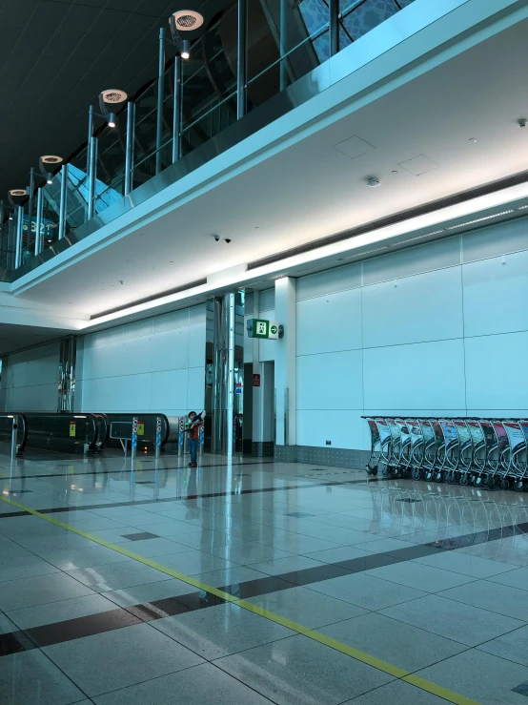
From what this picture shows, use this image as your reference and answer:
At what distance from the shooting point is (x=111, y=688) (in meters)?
2.76

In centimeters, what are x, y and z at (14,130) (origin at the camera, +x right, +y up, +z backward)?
(-906, 808, -2142)

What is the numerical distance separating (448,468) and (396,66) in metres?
7.04

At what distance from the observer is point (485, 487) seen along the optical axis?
34.0 ft

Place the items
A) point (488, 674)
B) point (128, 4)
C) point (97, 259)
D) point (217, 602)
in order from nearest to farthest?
1. point (488, 674)
2. point (217, 602)
3. point (128, 4)
4. point (97, 259)

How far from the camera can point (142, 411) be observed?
23266 millimetres

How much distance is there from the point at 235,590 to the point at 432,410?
29.0 ft

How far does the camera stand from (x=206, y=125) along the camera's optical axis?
1241cm

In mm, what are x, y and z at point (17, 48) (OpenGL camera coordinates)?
(-6829, 8427, -16328)

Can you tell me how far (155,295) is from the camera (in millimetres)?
22172

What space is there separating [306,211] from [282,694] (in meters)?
10.7

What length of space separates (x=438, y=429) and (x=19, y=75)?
15.9m

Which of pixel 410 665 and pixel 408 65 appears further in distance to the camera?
pixel 408 65

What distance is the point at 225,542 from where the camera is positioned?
19.3ft

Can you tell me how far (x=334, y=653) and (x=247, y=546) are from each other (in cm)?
261

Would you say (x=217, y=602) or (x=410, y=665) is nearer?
(x=410, y=665)

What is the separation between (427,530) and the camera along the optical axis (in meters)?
6.55

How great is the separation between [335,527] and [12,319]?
20684 millimetres

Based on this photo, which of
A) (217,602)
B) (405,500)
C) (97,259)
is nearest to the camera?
(217,602)

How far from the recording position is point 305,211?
12422 millimetres

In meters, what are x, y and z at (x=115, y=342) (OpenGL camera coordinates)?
(-6.50, 0.42, -25.83)

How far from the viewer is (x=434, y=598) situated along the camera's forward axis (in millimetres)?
4176

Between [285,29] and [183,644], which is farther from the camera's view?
[285,29]
